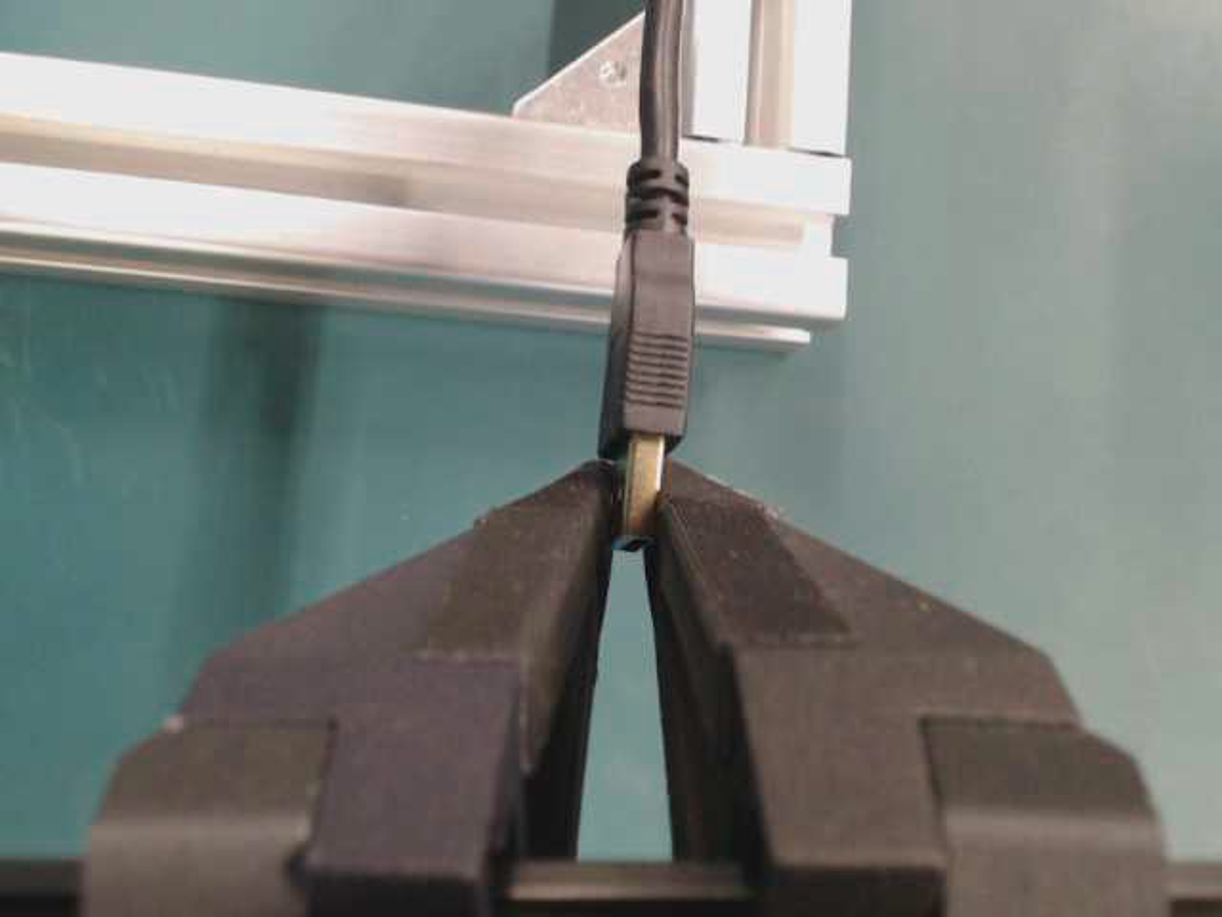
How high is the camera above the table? Roughly 22.2 cm.
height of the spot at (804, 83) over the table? Roughly 2.6 cm.
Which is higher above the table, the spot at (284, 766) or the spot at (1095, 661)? The spot at (284, 766).
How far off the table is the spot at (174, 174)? Roughly 2.0 cm.
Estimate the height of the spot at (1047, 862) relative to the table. Roughly 16.9 cm.
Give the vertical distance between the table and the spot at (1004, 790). Roughly 16.6 cm.
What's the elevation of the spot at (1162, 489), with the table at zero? Roughly 0.0 cm.
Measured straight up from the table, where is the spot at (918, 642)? Roughly 15.5 cm.
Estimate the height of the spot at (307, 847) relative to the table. Roughly 16.4 cm.
